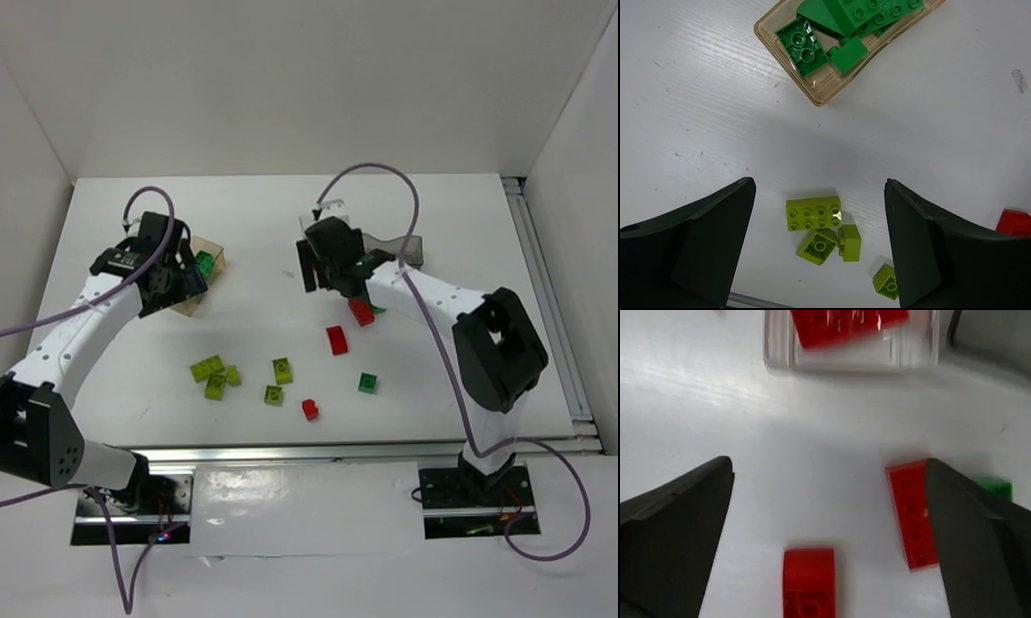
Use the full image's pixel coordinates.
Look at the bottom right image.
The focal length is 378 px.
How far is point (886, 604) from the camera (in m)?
0.246
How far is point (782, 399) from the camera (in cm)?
23.6
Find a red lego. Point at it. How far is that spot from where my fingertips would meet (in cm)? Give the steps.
Where the fingertips would meet: pixel (827, 467), depth ≈ 14.9 cm
Red lego: pixel (810, 596), depth ≈ 22.4 cm
Forward = object depth − fingertip depth = 22.4 − 14.9 = 7.5 cm
Right of the fingertips ≈ -1.3 cm
Down from the fingertips ≈ 8.7 cm
Straight-line distance = √(forward² + right² + down²) = √(7.5² + (-1.3)² + 8.7²) = 11.6 cm
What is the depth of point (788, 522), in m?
0.240
